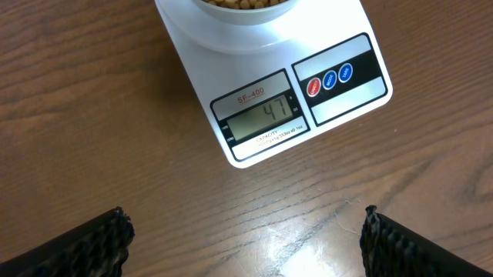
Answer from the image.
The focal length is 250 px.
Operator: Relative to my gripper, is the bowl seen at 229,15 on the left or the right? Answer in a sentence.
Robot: From the hand's current position, the bowl seen at 229,15 is to the left.
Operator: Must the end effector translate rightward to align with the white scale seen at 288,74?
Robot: Yes
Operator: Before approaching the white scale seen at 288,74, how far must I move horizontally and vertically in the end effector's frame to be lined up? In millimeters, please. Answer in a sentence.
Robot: In the gripper frame, pointing the fingers straight at the white scale seen at 288,74 calls for a shift of 33 millimeters to the right and 30 millimeters up.
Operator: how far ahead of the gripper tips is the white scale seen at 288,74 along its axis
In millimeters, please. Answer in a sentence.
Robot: Along where the gripper points, the separation between its tips and the white scale seen at 288,74 is 134 millimeters.
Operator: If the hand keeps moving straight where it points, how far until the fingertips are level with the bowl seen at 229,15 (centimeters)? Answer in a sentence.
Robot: Looking down the gripper's axis, the fingertips are behind the bowl seen at 229,15 by 9.7 centimeters.
